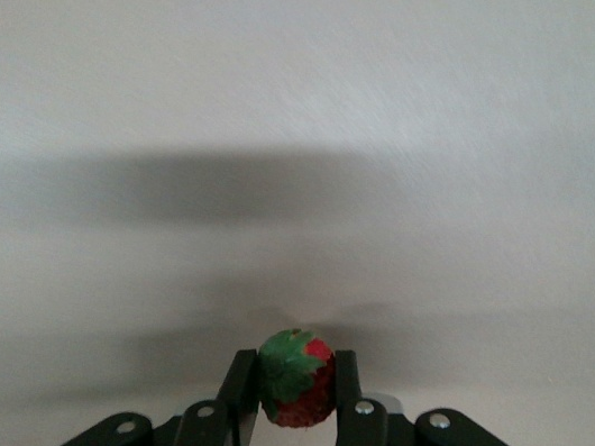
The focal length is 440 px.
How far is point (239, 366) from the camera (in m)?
0.15
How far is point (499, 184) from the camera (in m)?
0.17
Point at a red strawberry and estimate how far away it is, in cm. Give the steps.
Location: (295, 358)
Edges: (296, 329), (296, 426)
Span in the image = 426 - 329 = 97 px
Physical span ~ 3.1 cm
Distance = focal length * physical span / span in the image = 440 * 3.1 / 97 = 14.1 cm
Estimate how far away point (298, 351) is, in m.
0.15
